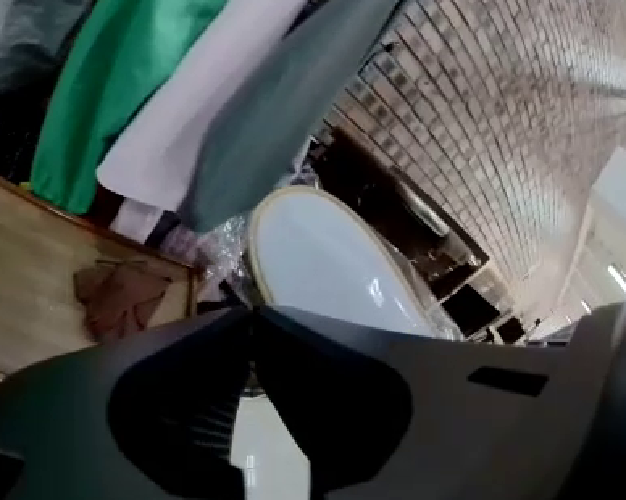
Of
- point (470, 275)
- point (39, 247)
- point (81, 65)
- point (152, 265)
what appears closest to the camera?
point (81, 65)

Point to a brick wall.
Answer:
(520,16)

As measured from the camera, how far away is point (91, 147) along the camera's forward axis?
0.706 ft

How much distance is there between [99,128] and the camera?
0.169 m

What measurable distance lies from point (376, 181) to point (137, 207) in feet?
1.485

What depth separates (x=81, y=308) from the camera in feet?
0.845

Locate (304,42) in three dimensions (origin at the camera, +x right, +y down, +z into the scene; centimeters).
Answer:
(0.2, -19.2, 17.6)

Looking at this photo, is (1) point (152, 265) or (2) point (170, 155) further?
(1) point (152, 265)

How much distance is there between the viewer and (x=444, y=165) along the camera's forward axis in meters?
0.980

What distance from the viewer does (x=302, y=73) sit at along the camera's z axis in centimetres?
20.0

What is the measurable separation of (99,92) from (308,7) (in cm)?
26.6

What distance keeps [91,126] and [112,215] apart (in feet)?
0.860

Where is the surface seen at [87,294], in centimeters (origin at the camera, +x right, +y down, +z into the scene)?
(-31.5, 8.8, 26.9)

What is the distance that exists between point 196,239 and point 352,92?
62.3 centimetres

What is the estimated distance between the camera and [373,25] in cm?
19.4

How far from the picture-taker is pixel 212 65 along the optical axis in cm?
16.4

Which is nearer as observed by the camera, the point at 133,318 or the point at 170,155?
the point at 170,155

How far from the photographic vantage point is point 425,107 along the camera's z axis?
29.65 inches
